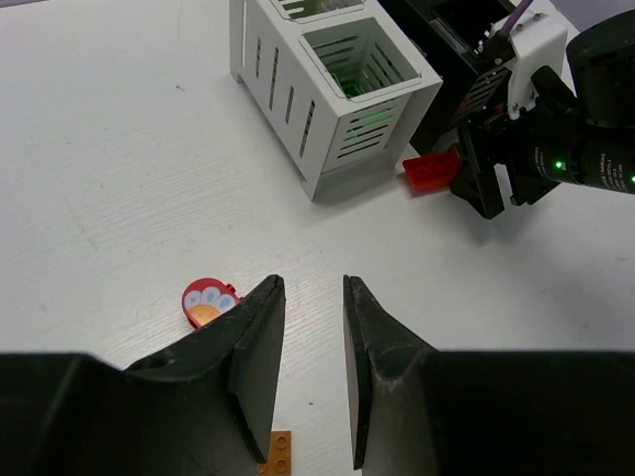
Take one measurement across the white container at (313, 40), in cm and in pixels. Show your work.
Real size ≈ 15.4 cm
Edges: (257, 101), (390, 18)
Size in the image = √((390 - 257)² + (101 - 18)²) = 157 px
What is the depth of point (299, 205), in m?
0.435
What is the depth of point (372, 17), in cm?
37.9
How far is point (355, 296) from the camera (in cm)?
11.9
